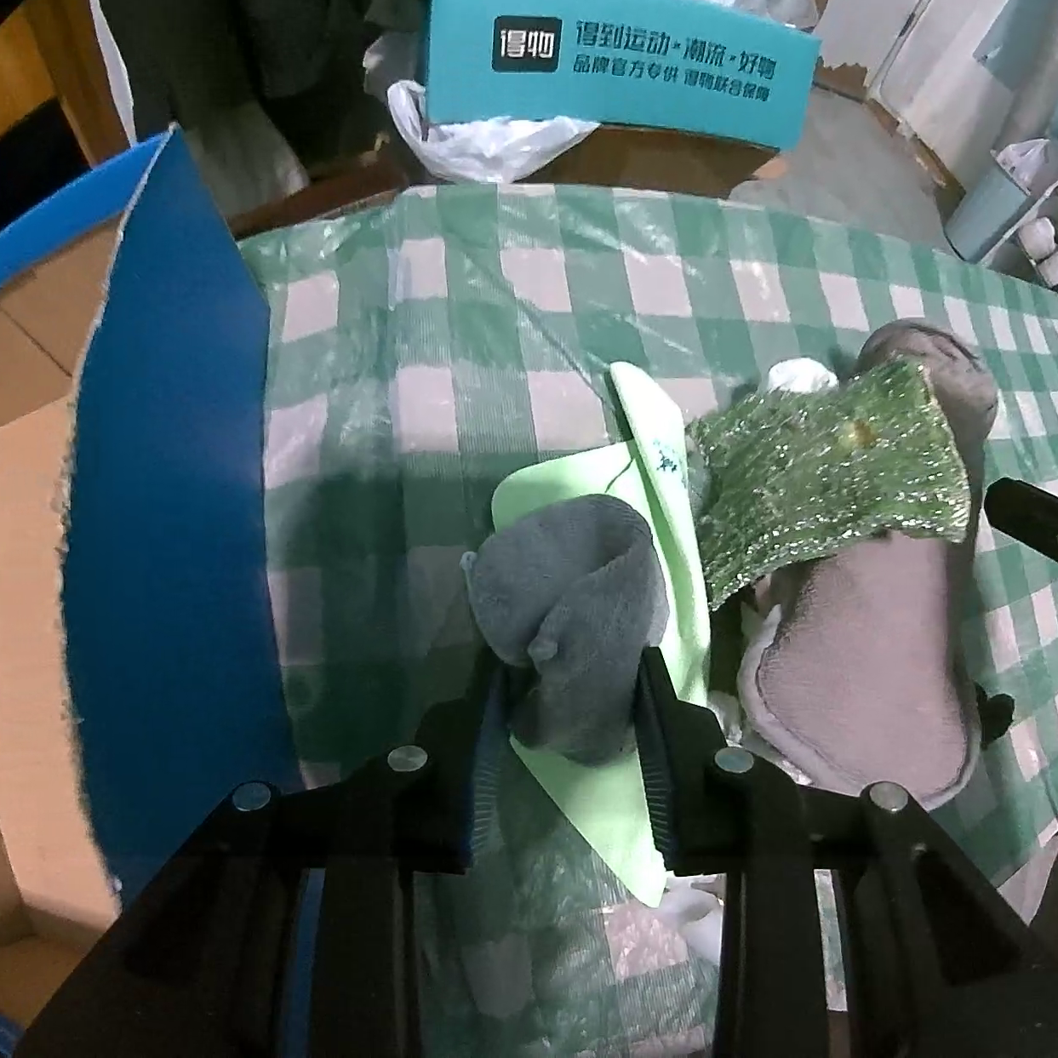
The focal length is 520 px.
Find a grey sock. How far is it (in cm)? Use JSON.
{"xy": [570, 582], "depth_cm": 10.6}
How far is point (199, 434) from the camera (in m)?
0.126
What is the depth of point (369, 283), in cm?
19.7
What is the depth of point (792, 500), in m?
0.157
